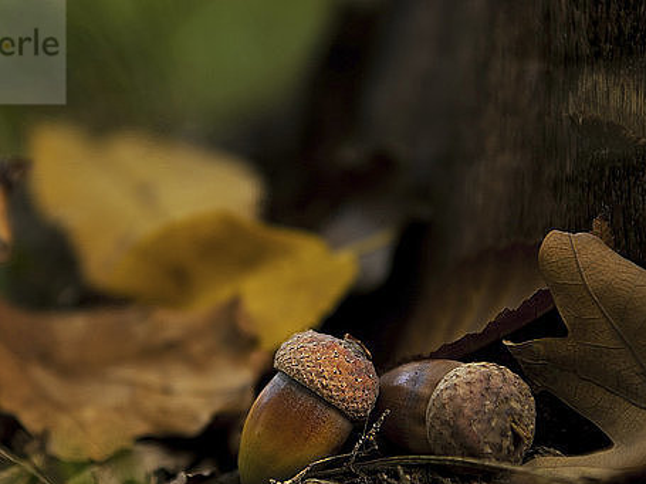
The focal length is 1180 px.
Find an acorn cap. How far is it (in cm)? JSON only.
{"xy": [331, 371], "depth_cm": 18.3}
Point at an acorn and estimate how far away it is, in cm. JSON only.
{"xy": [305, 406], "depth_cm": 18.4}
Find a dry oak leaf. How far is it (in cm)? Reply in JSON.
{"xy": [102, 365], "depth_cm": 27.0}
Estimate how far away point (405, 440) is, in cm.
18.4
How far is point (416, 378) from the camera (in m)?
0.186
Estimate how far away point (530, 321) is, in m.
0.192
